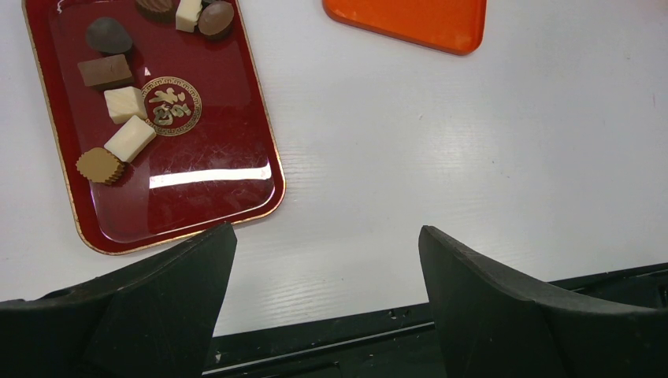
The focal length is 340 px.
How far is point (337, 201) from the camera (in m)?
0.337
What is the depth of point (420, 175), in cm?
36.0
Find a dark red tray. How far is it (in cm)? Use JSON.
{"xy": [205, 181], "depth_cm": 30.8}
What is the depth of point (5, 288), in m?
0.267
